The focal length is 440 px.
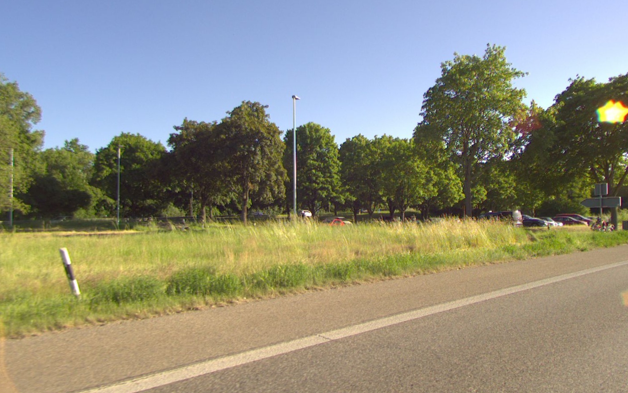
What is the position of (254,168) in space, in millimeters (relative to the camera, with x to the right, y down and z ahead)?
(-5817, -2639, 43532)

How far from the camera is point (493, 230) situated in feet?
65.0

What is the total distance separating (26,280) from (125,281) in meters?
1.92

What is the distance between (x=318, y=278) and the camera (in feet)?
29.4

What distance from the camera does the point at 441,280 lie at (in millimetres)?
9579

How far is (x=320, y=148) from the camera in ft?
240

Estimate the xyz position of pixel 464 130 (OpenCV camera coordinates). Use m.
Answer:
(11.74, -4.96, 34.63)

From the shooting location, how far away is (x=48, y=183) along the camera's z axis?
64696 millimetres

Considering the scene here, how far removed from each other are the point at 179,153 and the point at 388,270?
33.7 meters

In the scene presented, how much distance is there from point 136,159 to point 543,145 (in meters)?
56.6

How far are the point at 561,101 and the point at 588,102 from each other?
12.4 ft

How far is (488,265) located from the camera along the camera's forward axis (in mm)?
12272

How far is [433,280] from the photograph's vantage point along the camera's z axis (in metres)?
9.64

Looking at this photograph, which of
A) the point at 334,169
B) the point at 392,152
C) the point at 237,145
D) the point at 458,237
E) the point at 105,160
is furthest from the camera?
the point at 334,169

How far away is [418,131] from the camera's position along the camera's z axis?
35271mm

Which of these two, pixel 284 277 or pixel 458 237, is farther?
pixel 458 237

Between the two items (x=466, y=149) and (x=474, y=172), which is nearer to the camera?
(x=466, y=149)

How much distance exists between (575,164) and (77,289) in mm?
36309

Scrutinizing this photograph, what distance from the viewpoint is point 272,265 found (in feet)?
29.3

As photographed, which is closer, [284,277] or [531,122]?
[284,277]

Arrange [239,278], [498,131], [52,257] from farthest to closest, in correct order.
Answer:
[498,131]
[52,257]
[239,278]

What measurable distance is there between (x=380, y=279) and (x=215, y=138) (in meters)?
31.2

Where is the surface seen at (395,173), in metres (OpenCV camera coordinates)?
(9.63, -2.58, 52.19)
